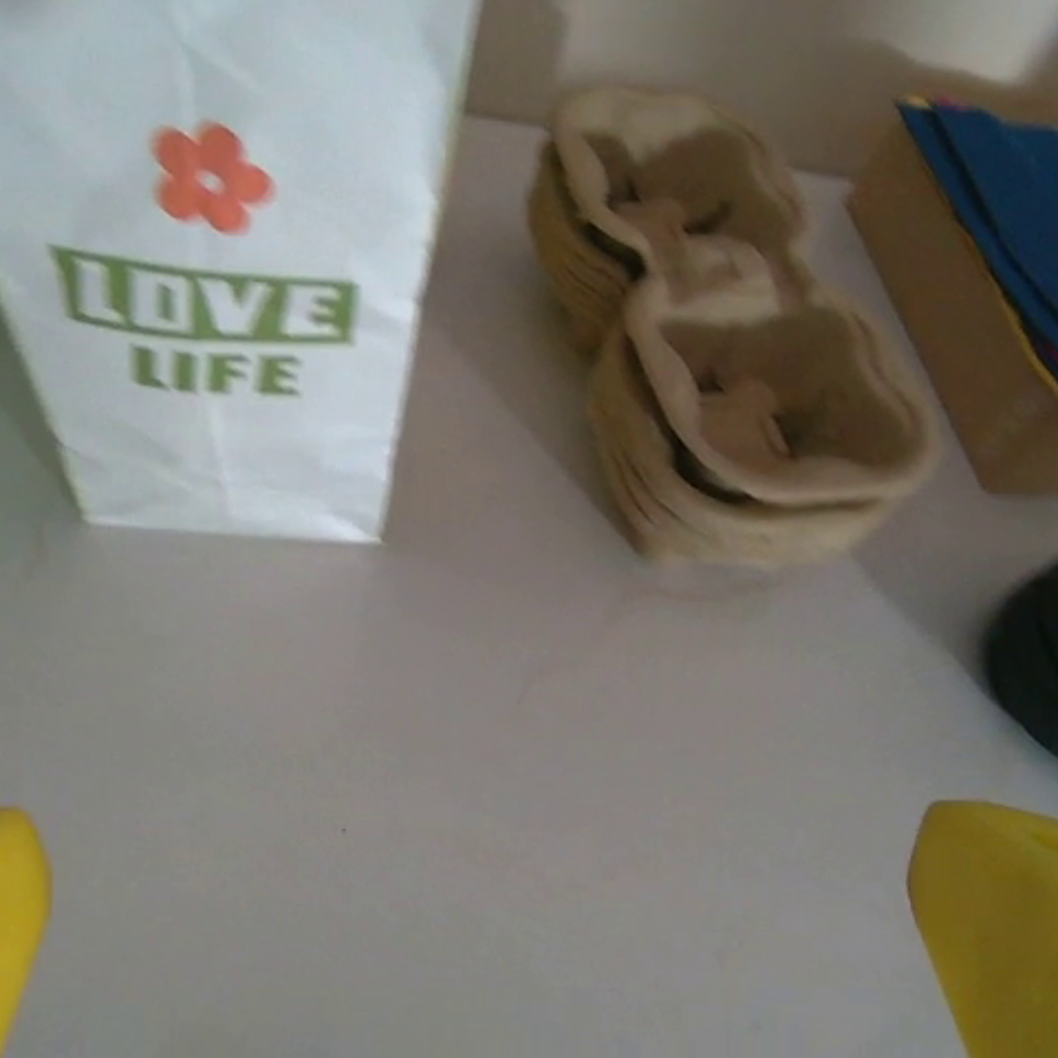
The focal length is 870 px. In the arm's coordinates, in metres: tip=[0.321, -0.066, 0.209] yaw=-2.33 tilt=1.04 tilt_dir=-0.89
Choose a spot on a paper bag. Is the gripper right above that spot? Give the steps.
Paper bag: pixel (208, 243)
Going straight down, the gripper lands at: (343, 998)
Offset right in the image ≈ -0.052 m
Offset up in the image ≈ 0.146 m
Image right, in the arm's axes = (cos(yaw), sin(yaw)) = (cos(-2.33), sin(-2.33)) = (-0.688, -0.725)
Image up, in the arm's axes = (-sin(yaw), cos(yaw)) = (0.725, -0.688)
Move = offset right × image right + offset up × image up = -0.052 × (-0.688, -0.725) + 0.146 × (0.725, -0.688) = (0.142, -0.063) m
New position = tip + move = (0.321, -0.066) + (0.142, -0.063) = (0.463, -0.129) m
Distance to move = √(0.142² + (-0.063)²) = 0.155 m
Lined up (within 0.02 m)? 0.155 ≥ 0.02, so no
